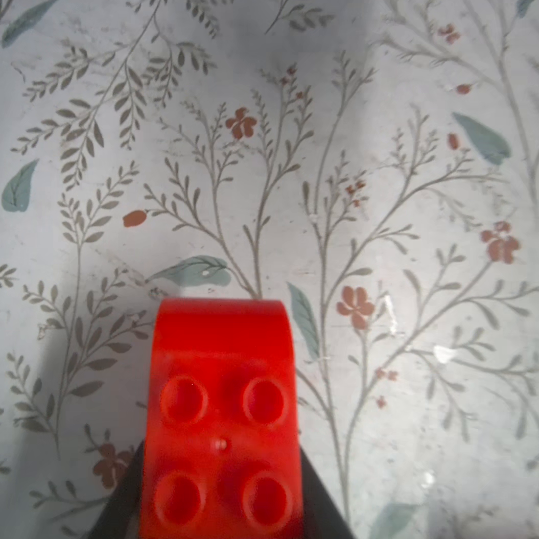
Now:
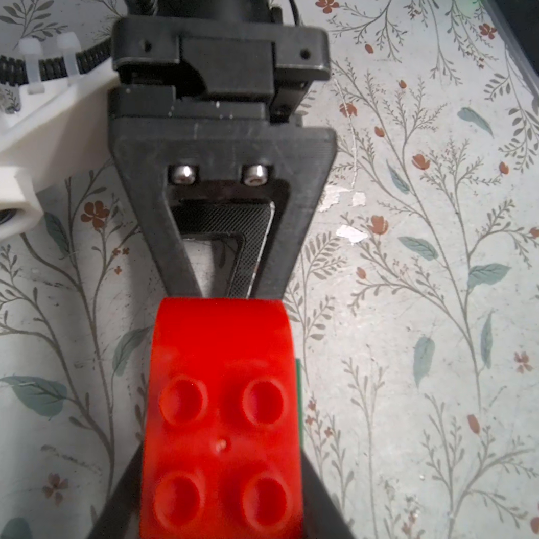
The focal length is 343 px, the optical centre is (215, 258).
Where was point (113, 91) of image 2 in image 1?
moved
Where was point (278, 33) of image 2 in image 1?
out of view
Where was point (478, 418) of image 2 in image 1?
out of view
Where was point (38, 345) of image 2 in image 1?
hidden
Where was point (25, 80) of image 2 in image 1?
moved
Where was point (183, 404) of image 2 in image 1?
moved
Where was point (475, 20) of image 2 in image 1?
out of view
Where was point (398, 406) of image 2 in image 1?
out of view
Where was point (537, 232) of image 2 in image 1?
out of view
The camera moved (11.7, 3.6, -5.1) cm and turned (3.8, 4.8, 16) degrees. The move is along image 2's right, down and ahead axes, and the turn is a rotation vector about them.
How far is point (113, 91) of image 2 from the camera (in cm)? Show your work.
Same point in image 1: it moved, so can't triangulate
Estimated depth ≈ 10.2 cm
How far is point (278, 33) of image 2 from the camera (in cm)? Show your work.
Same point in image 1: out of view, so can't triangulate
Estimated depth ≈ 10.7 cm
